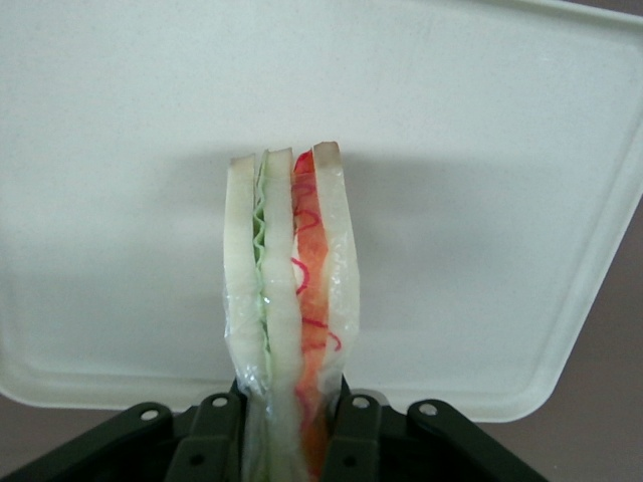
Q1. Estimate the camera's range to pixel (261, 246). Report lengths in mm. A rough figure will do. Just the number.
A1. 130

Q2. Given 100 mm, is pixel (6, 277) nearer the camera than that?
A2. No

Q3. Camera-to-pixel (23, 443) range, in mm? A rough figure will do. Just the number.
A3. 270

